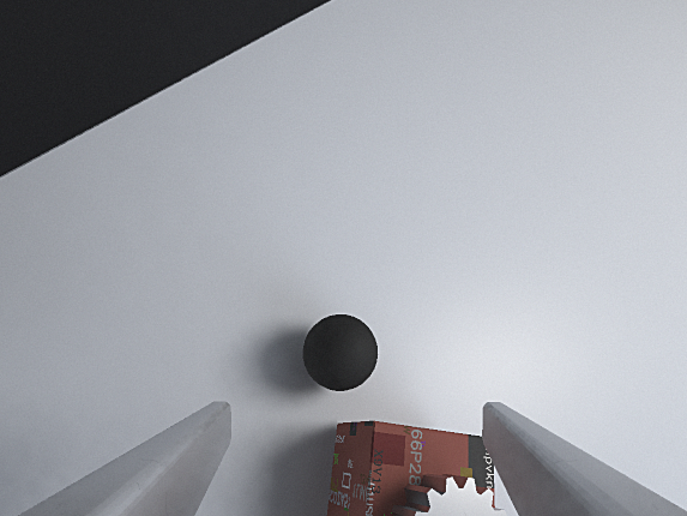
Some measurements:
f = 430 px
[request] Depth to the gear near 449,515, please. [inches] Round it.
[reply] Estimated at 7 inches.
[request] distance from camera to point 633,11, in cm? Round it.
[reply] 61 centimetres or so.
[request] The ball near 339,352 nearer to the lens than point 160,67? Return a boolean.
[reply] true
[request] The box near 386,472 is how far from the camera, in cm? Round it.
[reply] Approximately 20 centimetres.
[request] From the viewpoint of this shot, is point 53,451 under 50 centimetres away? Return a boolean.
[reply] true
